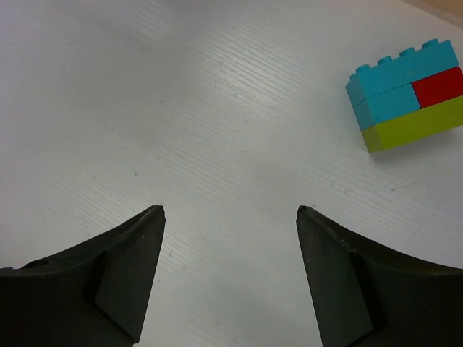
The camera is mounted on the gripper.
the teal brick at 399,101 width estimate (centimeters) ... 1.8
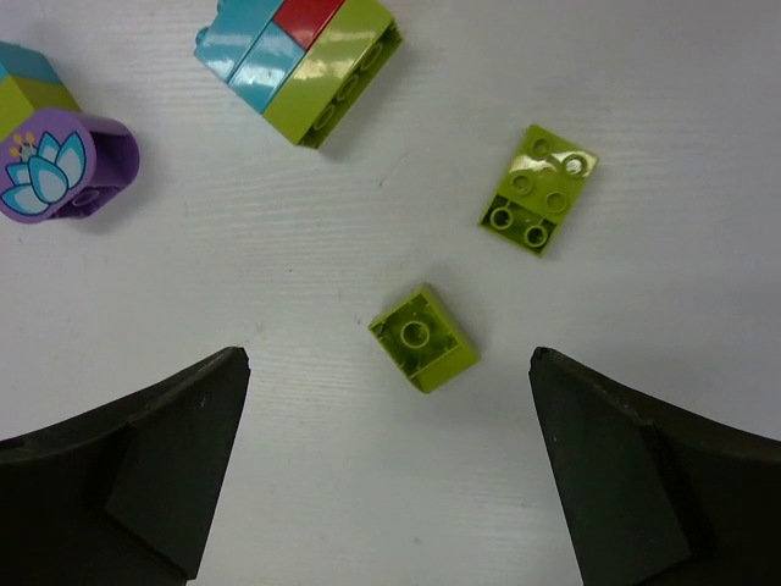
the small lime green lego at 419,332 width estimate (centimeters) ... 3.4
